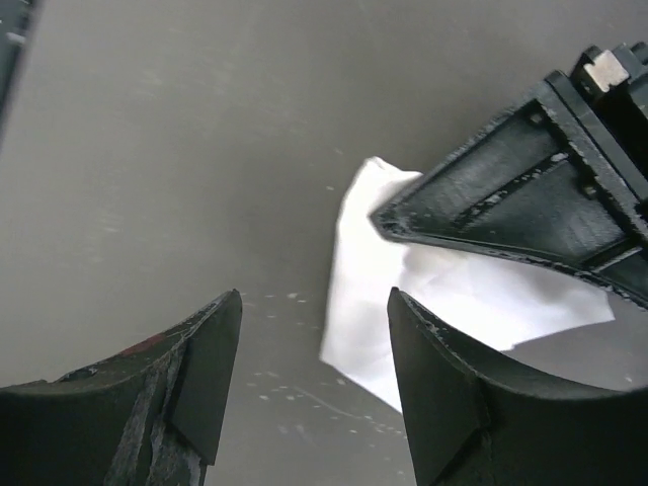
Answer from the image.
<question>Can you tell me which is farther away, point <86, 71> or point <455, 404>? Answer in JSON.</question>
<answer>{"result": "point <86, 71>"}</answer>
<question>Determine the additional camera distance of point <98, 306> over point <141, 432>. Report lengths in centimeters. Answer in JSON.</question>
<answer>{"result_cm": 10.9}</answer>
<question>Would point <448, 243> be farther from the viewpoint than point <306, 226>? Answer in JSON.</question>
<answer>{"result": false}</answer>
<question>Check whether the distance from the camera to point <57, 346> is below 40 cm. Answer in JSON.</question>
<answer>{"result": true}</answer>
